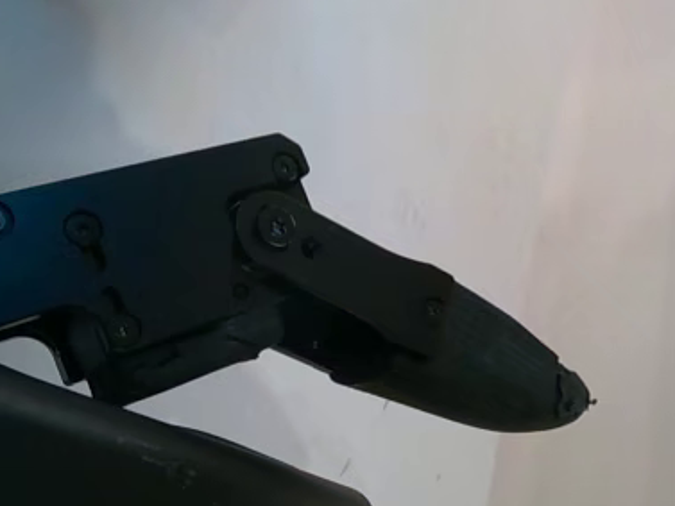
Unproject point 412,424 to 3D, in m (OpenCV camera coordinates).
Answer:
(0.045, 0.102, 0.412)

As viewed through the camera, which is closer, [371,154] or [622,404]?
[371,154]

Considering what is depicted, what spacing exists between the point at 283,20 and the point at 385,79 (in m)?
0.10

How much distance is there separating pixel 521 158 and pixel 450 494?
0.960 feet

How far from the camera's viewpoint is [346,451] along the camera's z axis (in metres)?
0.36

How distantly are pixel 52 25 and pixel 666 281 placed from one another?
0.80 metres

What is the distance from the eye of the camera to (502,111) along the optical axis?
0.57m

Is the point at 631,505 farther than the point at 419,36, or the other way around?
the point at 631,505

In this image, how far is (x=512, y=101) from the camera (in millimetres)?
589

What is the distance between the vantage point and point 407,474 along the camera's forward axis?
1.335 feet

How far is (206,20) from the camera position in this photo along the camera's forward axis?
0.29m

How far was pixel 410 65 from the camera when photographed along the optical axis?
0.44m

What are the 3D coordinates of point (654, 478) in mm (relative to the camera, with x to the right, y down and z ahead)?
(351, 249, 760)

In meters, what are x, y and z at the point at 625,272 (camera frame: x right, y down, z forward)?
(0.362, 0.026, 0.888)

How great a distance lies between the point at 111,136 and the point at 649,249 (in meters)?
0.79

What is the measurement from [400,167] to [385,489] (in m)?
0.19

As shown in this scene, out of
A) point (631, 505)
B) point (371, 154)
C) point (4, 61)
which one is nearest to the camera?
point (4, 61)

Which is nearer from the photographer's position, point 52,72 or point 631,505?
point 52,72

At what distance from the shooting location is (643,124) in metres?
0.97

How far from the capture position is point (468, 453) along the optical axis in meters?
0.48

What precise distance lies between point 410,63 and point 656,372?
21.87 inches

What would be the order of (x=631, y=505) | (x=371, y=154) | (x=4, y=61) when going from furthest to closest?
1. (x=631, y=505)
2. (x=371, y=154)
3. (x=4, y=61)

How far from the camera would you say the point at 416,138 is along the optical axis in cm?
44.3
